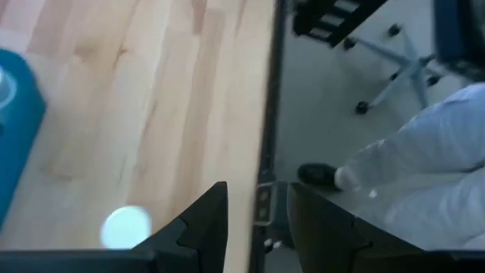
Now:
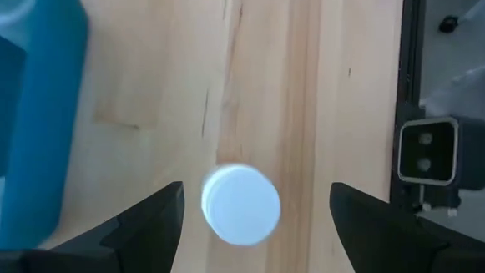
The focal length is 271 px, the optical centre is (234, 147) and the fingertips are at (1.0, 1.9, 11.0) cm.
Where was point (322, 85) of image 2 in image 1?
[206, 156]
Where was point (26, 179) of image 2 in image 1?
out of view
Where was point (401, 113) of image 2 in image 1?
[261, 177]
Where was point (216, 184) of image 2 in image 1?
[110, 219]
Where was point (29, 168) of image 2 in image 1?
out of view
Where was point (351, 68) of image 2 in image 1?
[228, 146]
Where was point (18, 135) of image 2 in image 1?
out of view
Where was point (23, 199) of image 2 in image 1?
out of view
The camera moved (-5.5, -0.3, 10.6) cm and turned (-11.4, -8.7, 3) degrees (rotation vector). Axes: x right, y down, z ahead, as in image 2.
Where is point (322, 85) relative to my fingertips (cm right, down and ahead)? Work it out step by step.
In image 1: (206, 156)
Lens distortion: small
Corrected for the turn = (206, 156) rotated by (11.4, 8.7, -3) degrees = (246, 102)
Parallax in x = 246 - 322 = -76 px
Pixels from centre = 246 - 234 = 12 px
Depth = (focal length * move right - pixels from centre * move ahead) / parallax = (271 * (-5.5) - 12 * 10.6) / (-76) = (-1490.5 - 127.2) / (-76) = -1617.7 / (-76) = 21.3 cm
Right of the camera = (x - centre x) * depth / focal length = (322 - 234) * 21.3 / 271 = 6.9 cm
Down from the camera = (y - centre y) * depth / focal length = (85 - 147) * 21.3 / 271 = -4.9 cm
From the fingertips = (right, down, depth) - fingertips = (6.9, -4.9, 21.3) - (1.0, 1.9, 11.0) = (5.9, -6.8, 10.3) cm
If I closed now, would that point be between the fingertips? no
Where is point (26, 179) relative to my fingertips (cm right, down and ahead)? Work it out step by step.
In image 1: out of view, so can't triangulate
Estimated depth: about 12.9 cm
Right of the camera = (x - centre x) * depth / focal length = (26 - 234) * 12.9 / 271 = -9.9 cm
Down from the camera = (y - centre y) * depth / focal length = (179 - 147) * 12.9 / 271 = 1.5 cm
From the fingertips = (right, down, depth) - fingertips = (-9.9, 1.5, 12.9) - (1.0, 1.9, 11.0) = (-10.9, -0.4, 1.9) cm
If I closed now, would that point be between the fingertips? no
